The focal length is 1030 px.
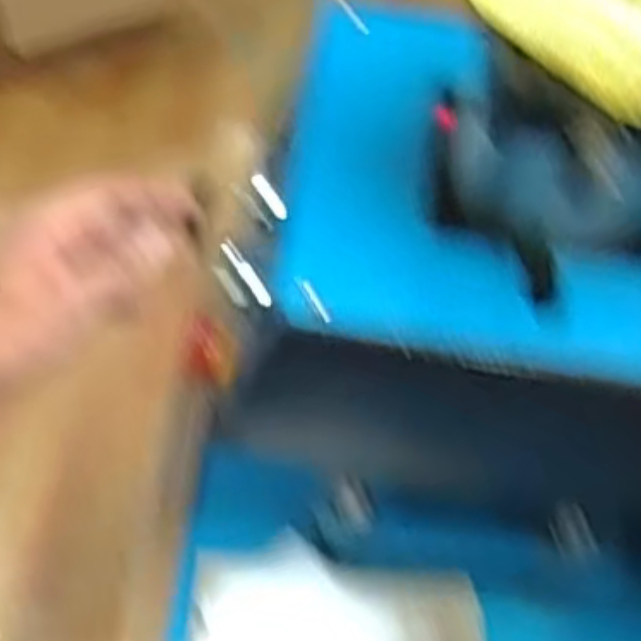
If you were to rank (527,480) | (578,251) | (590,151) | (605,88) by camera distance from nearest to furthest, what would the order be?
(605,88)
(590,151)
(578,251)
(527,480)

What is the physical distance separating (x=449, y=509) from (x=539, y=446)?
0.223ft

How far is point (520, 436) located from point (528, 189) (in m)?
0.198

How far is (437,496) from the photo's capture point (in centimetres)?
64.3

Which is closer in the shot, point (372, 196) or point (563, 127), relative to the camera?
point (563, 127)

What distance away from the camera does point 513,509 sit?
0.646m

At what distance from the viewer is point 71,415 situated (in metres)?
1.529

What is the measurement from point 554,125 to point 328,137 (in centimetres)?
15.4

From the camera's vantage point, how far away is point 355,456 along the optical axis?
0.635 metres

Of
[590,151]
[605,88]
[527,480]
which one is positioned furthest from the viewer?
[527,480]

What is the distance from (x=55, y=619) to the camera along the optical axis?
1.519 metres

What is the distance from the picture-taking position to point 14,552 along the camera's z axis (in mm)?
1537

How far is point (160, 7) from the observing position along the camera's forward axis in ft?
6.875

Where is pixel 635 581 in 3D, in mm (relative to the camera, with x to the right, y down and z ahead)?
(194, 162, 645)

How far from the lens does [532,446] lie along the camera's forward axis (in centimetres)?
63.3

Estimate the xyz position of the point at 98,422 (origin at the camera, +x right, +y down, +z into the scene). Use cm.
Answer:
(-33.3, 15.3, 152.1)

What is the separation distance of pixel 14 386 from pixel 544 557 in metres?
1.071

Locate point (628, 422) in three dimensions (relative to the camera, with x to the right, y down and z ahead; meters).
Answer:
(0.184, 0.061, 0.624)

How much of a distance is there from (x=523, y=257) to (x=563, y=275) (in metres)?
0.020

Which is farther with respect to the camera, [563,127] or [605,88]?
[563,127]

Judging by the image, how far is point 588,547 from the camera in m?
0.644

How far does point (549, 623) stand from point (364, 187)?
0.302m
